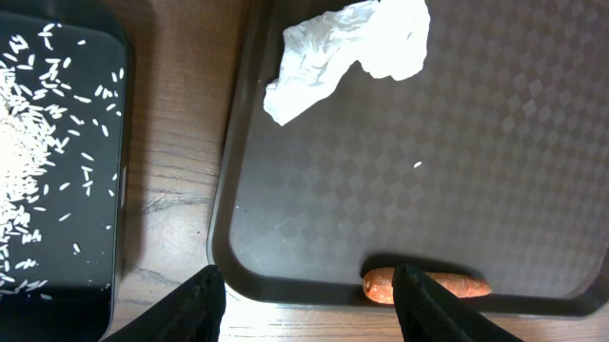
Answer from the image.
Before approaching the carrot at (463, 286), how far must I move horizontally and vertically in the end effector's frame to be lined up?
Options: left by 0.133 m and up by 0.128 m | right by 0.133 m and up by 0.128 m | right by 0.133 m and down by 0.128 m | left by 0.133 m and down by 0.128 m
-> right by 0.133 m and down by 0.128 m
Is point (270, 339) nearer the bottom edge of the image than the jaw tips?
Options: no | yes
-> yes
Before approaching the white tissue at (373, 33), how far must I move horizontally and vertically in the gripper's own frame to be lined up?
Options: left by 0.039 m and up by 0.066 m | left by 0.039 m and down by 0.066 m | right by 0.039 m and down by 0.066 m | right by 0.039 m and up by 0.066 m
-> right by 0.039 m and up by 0.066 m
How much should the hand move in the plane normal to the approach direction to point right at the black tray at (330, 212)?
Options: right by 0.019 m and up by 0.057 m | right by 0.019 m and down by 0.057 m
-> right by 0.019 m and down by 0.057 m
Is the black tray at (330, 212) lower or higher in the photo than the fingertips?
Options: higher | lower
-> higher
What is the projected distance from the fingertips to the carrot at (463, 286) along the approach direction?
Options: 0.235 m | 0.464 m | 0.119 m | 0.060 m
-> 0.119 m
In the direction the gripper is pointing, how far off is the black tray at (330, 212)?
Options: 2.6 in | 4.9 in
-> 4.9 in
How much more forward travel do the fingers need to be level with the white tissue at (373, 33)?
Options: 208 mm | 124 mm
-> 124 mm
